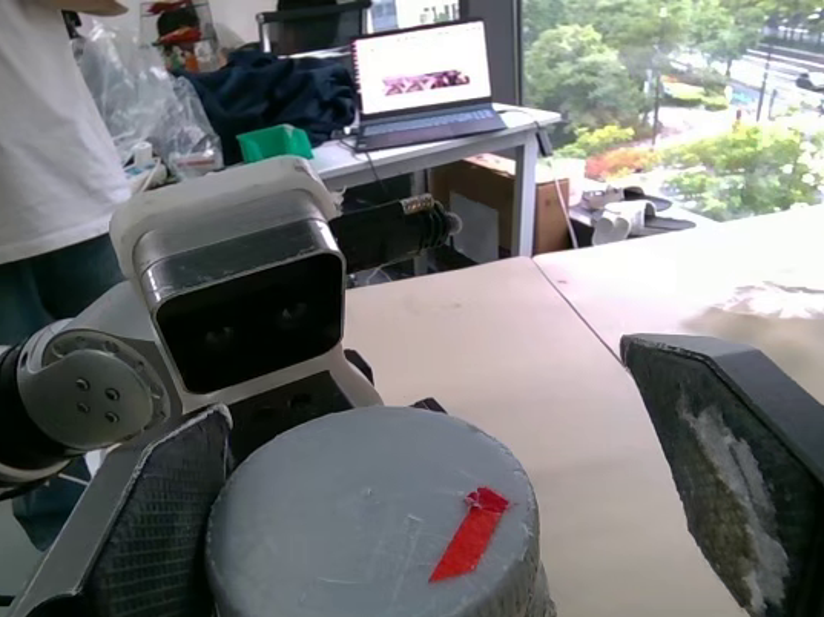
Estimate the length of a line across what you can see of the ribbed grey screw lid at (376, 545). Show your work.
Physical size: about 4.4 cm
Edges: (209, 545), (537, 545)
Size in pixels = 537 - 209 = 328 px
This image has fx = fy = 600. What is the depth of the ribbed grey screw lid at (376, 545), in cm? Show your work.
Depth = focal length * physical size / size in pixels = 600 * 4.4 / 328 = 8.0 cm
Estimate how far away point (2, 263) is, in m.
0.928
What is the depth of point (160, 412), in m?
0.235
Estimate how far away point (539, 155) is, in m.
1.382
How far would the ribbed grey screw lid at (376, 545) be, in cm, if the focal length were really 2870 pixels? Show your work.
Depth = focal length * physical size / size in pixels = 2870 * 4.4 / 328 = 38.5 cm
